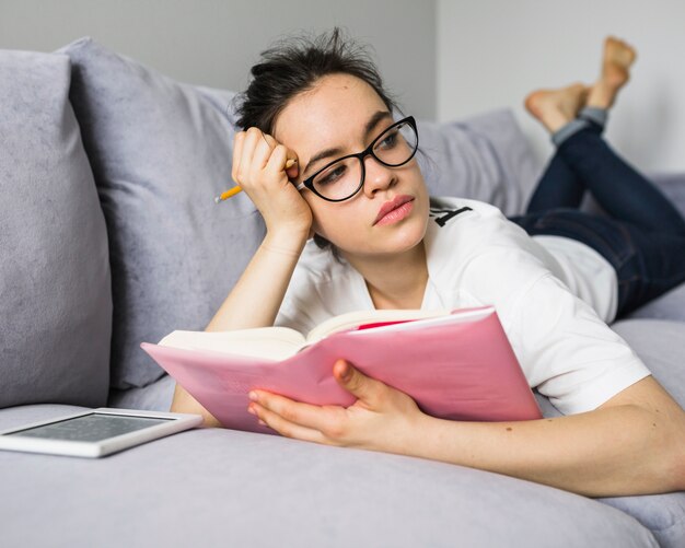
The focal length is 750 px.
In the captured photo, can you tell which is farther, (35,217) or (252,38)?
(252,38)

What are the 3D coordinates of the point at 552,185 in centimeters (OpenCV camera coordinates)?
(59, -25, 212)

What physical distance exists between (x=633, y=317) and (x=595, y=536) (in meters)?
1.17

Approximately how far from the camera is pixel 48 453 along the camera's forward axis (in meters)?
0.76

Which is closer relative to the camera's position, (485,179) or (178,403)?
(178,403)

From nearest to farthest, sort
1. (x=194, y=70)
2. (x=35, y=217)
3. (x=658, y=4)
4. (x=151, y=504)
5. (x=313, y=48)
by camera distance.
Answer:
(x=151, y=504) < (x=35, y=217) < (x=313, y=48) < (x=194, y=70) < (x=658, y=4)

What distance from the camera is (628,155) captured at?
2.62 meters

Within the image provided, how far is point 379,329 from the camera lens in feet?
2.25

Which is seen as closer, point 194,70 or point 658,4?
point 194,70

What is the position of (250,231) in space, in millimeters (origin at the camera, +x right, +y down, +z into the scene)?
(-170, -78, 1382)

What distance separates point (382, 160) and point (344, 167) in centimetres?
6

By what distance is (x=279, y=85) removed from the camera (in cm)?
116

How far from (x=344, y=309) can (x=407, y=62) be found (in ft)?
5.46

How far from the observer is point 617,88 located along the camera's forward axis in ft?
7.24

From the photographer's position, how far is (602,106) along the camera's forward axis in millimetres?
2170

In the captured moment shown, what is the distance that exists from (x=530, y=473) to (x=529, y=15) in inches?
90.1

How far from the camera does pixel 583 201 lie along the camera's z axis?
2.29 meters

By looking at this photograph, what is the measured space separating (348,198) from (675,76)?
1.81 meters

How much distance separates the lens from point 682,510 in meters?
0.82

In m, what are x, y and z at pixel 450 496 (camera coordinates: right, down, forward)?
(0.10, 0.20, 0.67)

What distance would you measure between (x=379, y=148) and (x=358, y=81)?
15 centimetres

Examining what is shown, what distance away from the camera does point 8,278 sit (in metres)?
1.00

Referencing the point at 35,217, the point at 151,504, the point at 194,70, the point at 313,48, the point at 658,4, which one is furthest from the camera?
the point at 658,4
